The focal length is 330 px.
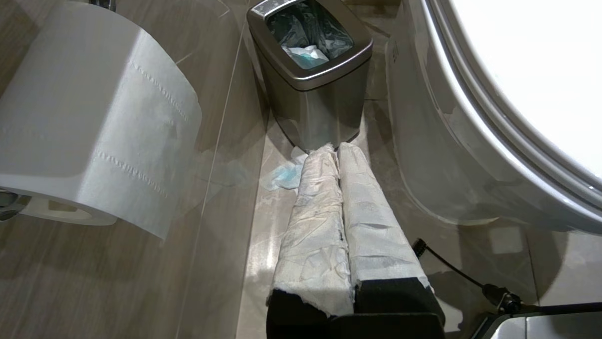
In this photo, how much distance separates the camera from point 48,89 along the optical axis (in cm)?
14.7

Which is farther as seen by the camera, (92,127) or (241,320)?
(241,320)

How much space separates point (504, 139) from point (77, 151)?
1.185 feet

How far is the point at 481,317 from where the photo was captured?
0.58 metres

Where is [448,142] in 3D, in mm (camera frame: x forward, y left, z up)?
(453, -208, 38)

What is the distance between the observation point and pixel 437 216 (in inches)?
26.97

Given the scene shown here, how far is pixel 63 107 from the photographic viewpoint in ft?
0.47

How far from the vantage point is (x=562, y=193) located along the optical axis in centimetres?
30.4

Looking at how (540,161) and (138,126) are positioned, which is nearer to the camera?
(138,126)

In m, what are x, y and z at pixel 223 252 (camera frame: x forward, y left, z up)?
(0.570, 0.136, -0.147)

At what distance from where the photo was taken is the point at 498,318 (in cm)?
41.7

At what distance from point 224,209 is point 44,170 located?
44.5 cm

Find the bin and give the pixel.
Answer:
(309, 63)

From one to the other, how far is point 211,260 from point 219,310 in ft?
0.32

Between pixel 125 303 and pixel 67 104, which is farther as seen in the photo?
pixel 125 303

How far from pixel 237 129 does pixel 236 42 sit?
157 mm

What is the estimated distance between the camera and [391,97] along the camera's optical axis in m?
0.81

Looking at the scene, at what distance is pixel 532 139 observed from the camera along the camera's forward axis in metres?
0.30
